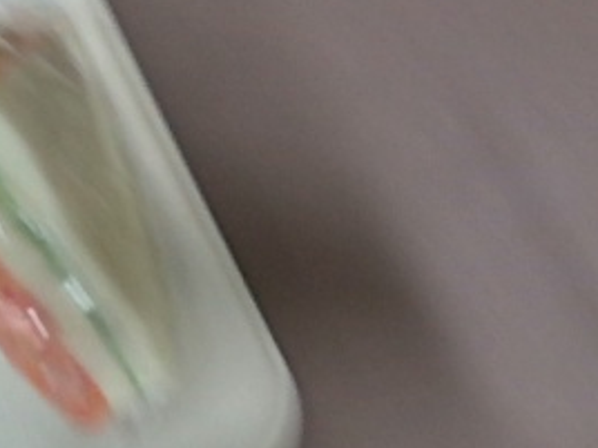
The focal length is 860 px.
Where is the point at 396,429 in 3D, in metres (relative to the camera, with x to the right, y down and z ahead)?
(0.036, 0.075, 0.315)

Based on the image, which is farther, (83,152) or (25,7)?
(25,7)

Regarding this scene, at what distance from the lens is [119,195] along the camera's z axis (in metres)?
0.294

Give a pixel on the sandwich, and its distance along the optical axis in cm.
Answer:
(10, 241), 24.3 cm

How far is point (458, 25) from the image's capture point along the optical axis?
0.309 metres

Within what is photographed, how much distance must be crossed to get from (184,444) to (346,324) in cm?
7.4

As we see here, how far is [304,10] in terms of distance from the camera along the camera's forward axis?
31.4cm

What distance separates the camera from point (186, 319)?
0.319m

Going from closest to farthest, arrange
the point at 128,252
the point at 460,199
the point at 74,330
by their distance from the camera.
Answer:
the point at 74,330 → the point at 128,252 → the point at 460,199

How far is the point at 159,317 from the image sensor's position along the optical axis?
0.303 meters

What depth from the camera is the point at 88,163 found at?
0.272m

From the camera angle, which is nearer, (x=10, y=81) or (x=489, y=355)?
(x=10, y=81)

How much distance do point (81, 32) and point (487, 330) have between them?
185mm

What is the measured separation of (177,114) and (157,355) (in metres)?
0.088

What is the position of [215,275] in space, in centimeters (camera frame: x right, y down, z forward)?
(-3.0, 1.9, 31.8)

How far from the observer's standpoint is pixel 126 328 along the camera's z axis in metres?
0.277

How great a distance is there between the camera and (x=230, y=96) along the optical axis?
317mm

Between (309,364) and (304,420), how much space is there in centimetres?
2.0
